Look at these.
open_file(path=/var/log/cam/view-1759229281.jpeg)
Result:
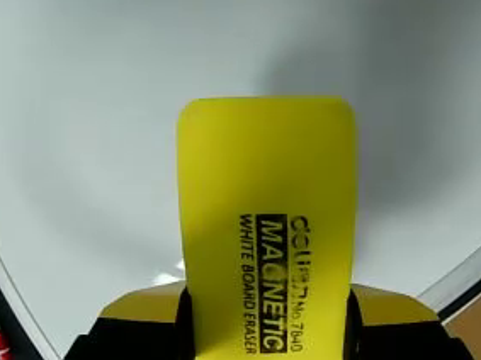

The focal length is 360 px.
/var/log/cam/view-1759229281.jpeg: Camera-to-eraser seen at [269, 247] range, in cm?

Roughly 10 cm.

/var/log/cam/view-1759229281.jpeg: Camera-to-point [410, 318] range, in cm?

Roughly 9 cm.

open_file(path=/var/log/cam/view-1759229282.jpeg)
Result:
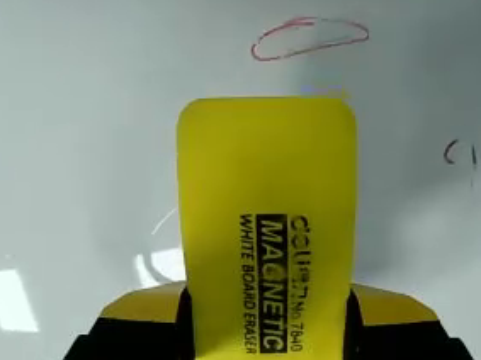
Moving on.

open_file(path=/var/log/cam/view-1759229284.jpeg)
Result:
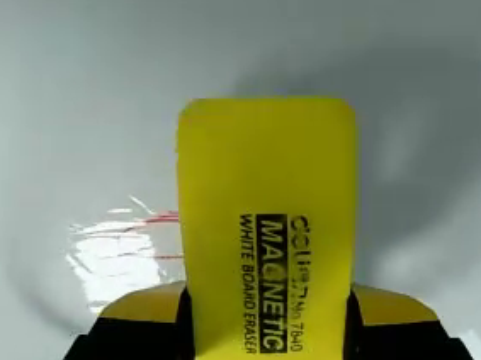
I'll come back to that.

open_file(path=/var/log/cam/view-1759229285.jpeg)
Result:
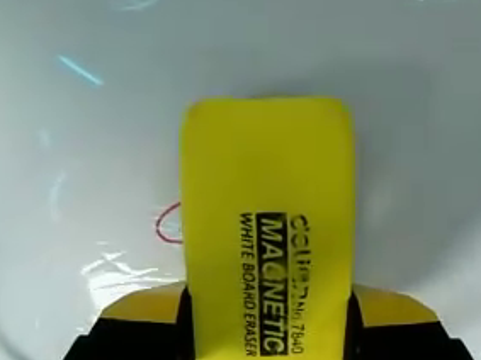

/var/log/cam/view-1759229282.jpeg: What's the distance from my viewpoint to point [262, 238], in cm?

Roughly 10 cm.

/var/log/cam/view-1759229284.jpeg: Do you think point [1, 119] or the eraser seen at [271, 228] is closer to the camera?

The eraser seen at [271, 228].

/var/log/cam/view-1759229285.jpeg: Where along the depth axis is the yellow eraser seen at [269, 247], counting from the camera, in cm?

Roughly 10 cm.

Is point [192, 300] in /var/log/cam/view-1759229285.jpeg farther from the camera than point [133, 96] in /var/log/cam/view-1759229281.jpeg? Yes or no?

No.

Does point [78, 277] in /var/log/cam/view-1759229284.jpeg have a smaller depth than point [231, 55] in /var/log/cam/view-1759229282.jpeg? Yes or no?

Yes.

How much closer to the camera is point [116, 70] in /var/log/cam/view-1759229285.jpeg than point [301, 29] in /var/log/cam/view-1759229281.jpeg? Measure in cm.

5 cm.

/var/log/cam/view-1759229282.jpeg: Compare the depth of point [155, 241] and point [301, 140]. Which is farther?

Point [155, 241].

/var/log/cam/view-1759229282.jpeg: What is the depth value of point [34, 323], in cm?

Roughly 23 cm.

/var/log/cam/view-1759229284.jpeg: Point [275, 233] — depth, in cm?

Roughly 10 cm.

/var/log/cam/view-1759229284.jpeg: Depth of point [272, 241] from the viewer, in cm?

Roughly 10 cm.

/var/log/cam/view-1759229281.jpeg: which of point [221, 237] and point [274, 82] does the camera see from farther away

Point [274, 82].

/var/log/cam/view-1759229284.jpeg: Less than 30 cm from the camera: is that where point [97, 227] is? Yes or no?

Yes.

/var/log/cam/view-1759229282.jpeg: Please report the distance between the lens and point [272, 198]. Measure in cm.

Roughly 10 cm.

